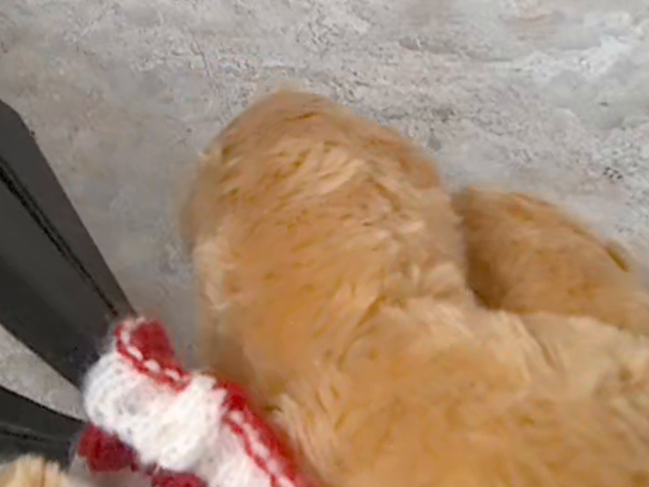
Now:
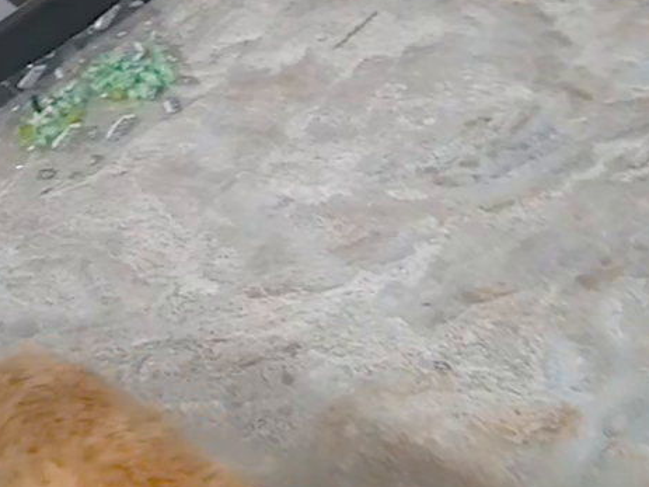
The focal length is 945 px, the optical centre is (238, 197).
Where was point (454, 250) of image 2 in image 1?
[646, 55]
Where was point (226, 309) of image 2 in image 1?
[374, 53]
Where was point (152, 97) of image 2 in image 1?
out of view
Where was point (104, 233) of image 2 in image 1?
out of view
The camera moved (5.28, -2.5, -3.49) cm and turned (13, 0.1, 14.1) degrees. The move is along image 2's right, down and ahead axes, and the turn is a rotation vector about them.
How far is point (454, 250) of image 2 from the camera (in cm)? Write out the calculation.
In image 1: (646, 55)
Lens distortion: small, but non-square pixels can throw off triangulation
Estimated depth ~ 38.1 cm
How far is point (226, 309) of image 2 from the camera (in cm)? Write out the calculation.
In image 1: (374, 53)
Lens distortion: small, but non-square pixels can throw off triangulation
Estimated depth ~ 39.9 cm
